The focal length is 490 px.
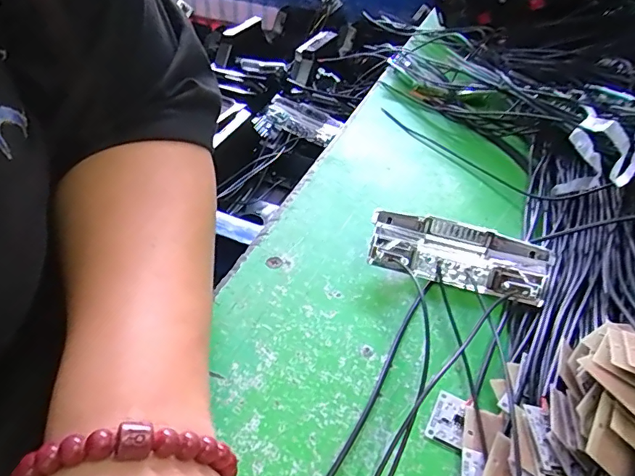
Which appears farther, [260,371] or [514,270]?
[514,270]

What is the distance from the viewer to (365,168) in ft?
1.20

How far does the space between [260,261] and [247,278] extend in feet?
0.05

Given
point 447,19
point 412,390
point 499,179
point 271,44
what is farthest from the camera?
point 271,44

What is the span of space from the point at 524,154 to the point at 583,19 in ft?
0.42

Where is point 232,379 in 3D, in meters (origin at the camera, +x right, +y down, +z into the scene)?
(-0.040, 0.067, 0.233)

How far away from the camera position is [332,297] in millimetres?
274

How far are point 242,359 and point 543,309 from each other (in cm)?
16.0

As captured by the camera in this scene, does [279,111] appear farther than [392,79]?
Yes

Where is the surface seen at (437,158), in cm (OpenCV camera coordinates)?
(9.4, -6.2, 38.4)

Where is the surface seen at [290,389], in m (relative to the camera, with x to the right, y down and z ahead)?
(-0.013, 0.071, 0.230)

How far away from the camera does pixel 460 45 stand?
44.0cm

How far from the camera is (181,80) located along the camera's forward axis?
252 millimetres

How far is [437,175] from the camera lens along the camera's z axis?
36.6 cm

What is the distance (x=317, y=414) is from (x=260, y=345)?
0.152ft

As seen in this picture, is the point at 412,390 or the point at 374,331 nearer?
the point at 412,390

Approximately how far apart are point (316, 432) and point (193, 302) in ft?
0.26

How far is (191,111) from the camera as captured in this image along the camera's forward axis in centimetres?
25.6

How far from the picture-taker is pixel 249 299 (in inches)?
10.58

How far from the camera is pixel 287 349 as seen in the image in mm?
246

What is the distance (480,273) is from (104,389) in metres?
0.20

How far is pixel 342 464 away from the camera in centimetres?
20.6

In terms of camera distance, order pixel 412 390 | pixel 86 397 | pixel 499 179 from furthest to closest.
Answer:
pixel 499 179 > pixel 412 390 > pixel 86 397
